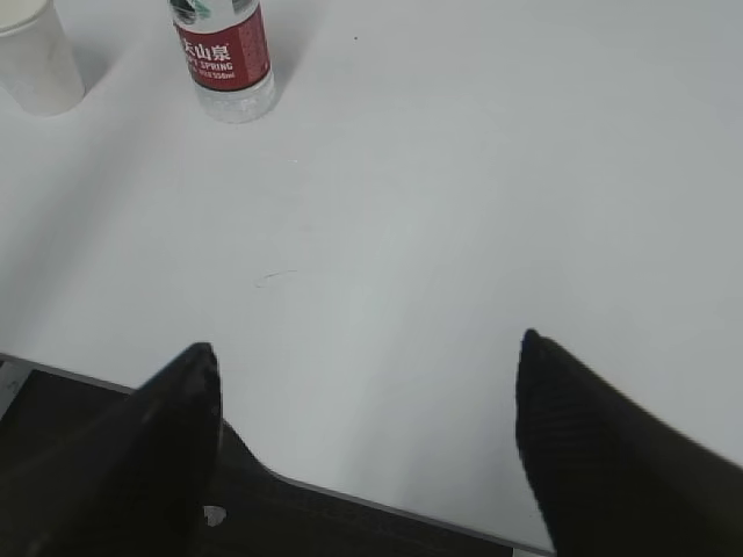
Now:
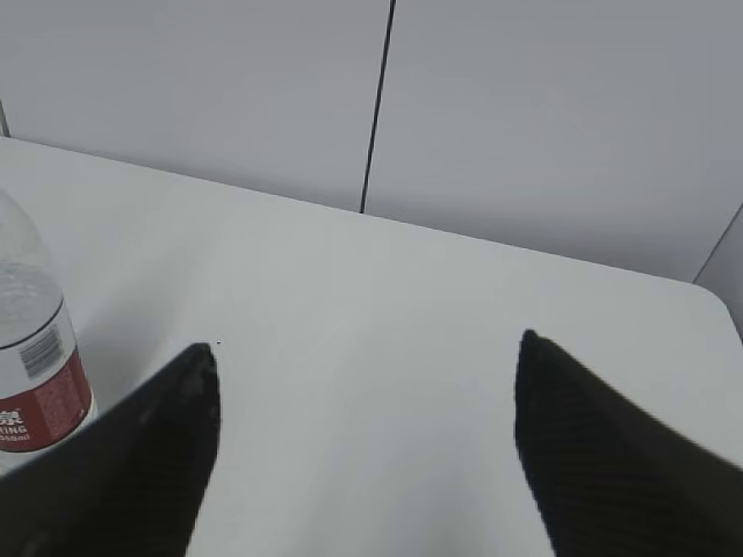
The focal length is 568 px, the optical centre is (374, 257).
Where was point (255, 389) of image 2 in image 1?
[392, 69]
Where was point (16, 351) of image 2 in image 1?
out of view
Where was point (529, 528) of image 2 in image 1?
[629, 156]
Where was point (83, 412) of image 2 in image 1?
[266, 67]
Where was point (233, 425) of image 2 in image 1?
[377, 92]
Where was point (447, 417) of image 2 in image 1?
[559, 85]
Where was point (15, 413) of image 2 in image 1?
[225, 48]
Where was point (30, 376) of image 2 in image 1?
[235, 11]
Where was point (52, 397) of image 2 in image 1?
[249, 38]
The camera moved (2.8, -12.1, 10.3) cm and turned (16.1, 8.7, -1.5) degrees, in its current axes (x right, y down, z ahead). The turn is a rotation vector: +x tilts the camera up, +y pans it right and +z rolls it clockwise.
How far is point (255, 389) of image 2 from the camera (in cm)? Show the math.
In image 1: (392, 69)
Lens distortion: small
Corrected for the turn = (392, 69) rotated by (-16.1, -8.7, 1.5) degrees = (309, 234)
Shift in y = 234 - 389 = -155 px
Pixels from centre = 234 - 257 = -23 px
Depth = (focal length * move down - pixels from centre * move ahead) / shift = (568 * (-12.1) - (-23) * 10.3) / (-155) = (-6872.8 - (-236.9)) / (-155) = -6635.9 / (-155) = 42.8 cm
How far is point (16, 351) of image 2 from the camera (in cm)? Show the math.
In image 1: out of view, so can't triangulate
Estimated depth ~ 28.9 cm
